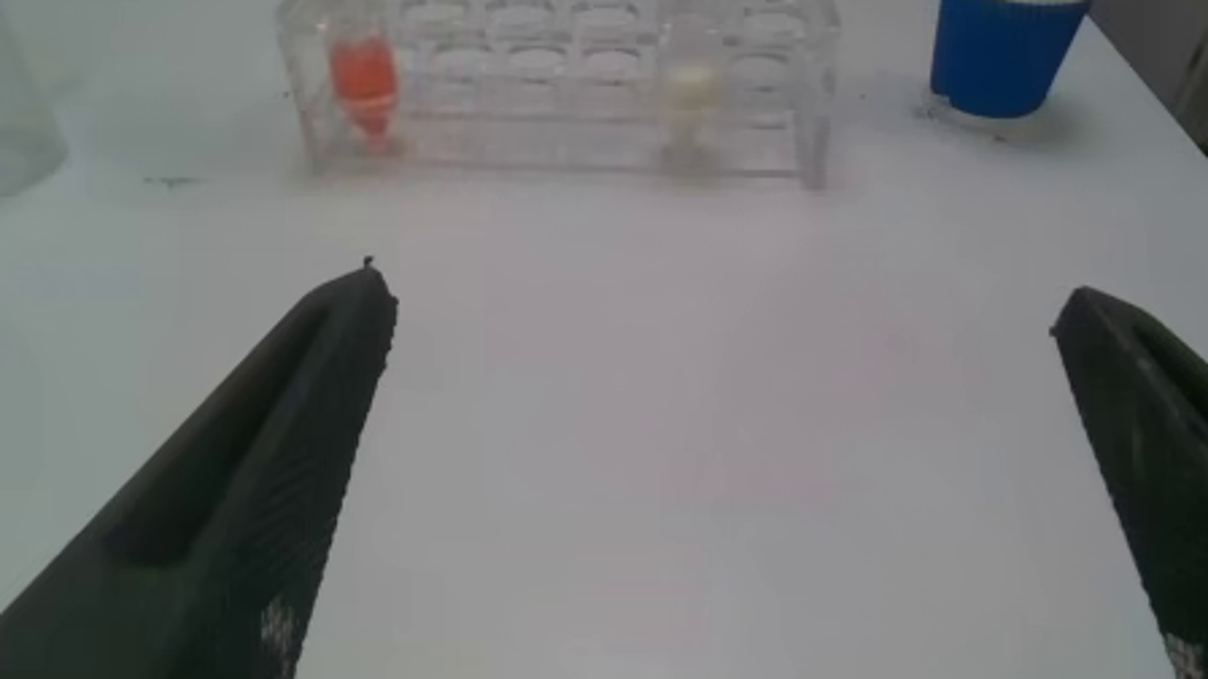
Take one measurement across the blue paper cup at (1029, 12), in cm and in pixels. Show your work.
True span ≈ 6.2 cm
Edges: (942, 2), (1079, 19)
Span in the image = sqrt((1079 - 942)^2 + (19 - 2)^2) = 138 px
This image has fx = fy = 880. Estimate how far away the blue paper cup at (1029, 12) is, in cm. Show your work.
Distance from the camera = focal length * true span / span in the image = 880 * 6.2 / 138 = 39.5 cm
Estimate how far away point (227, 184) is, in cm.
39.9
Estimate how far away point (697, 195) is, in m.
0.397
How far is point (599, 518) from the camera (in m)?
0.273
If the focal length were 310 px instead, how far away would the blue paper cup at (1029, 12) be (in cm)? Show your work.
Distance from the camera = focal length * true span / span in the image = 310 * 6.2 / 138 = 13.9 cm
